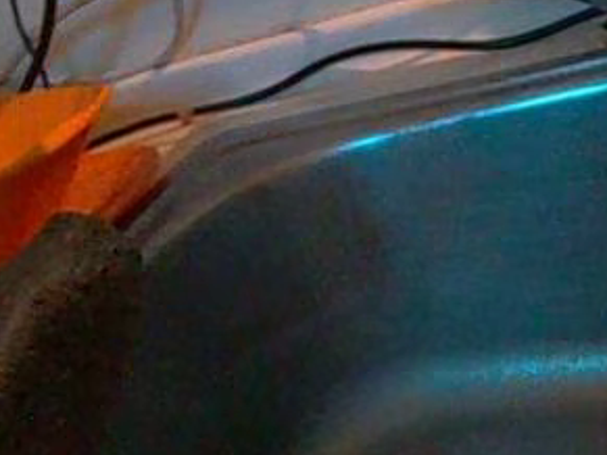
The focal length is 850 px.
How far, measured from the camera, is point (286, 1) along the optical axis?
525 mm

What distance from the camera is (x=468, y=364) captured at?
45.6cm

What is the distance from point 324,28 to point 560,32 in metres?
0.149

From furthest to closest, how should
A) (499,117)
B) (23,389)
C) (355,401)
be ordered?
(355,401), (499,117), (23,389)

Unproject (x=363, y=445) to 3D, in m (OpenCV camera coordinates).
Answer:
(0.034, 0.118, 0.455)

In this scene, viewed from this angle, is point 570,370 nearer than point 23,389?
No

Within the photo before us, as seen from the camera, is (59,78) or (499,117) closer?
(499,117)

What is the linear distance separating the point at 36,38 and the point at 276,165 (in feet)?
0.744

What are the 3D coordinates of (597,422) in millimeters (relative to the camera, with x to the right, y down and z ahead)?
(150, 99, 416)

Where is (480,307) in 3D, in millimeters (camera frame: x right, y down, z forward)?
(97, 43, 446)

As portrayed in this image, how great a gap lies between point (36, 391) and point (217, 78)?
1.631ft

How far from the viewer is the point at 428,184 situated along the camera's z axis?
43.1 centimetres

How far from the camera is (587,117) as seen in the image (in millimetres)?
387

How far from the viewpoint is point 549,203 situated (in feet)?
1.346

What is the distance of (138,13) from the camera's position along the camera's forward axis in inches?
22.17

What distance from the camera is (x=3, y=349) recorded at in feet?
0.234

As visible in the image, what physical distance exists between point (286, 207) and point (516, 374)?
153 millimetres

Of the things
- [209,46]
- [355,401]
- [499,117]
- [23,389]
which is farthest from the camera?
[209,46]

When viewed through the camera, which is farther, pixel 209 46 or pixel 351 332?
pixel 209 46

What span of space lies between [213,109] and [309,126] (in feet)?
0.366

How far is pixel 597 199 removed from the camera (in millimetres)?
399

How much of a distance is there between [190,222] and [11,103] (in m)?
0.164

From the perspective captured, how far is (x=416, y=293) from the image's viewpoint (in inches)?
17.82
